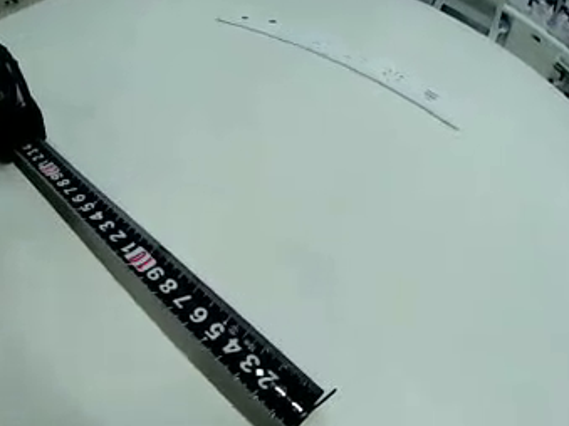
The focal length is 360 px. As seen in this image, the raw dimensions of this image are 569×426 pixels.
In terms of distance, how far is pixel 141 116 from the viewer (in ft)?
0.806

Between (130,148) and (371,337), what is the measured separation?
0.618 ft

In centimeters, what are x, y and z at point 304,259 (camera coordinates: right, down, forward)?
(1.1, 2.4, 18.6)

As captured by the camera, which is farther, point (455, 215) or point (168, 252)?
point (455, 215)

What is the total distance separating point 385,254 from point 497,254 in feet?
0.324

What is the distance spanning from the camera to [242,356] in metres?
0.133

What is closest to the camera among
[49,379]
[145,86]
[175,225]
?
[49,379]

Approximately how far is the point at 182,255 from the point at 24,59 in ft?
1.174

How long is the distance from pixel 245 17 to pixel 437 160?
297 mm

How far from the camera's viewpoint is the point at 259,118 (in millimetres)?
260

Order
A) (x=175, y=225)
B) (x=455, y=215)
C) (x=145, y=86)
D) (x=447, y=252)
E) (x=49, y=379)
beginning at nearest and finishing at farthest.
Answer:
1. (x=49, y=379)
2. (x=175, y=225)
3. (x=447, y=252)
4. (x=455, y=215)
5. (x=145, y=86)

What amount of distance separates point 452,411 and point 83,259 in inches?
8.23

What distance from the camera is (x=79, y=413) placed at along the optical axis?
0.115 m

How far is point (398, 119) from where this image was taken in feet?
0.974

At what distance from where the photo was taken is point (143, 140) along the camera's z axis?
0.749 feet

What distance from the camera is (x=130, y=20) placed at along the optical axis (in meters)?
0.388

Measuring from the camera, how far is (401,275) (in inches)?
7.56

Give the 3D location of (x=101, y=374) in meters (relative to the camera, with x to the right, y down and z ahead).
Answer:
(-0.078, 0.070, 0.128)

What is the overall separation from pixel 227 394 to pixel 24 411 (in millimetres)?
95

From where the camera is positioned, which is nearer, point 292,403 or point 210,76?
point 292,403

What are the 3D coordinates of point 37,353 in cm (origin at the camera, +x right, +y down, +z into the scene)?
(-11.3, 6.3, 12.6)

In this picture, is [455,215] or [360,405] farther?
[455,215]

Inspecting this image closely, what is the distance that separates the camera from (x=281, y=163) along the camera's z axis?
0.756ft
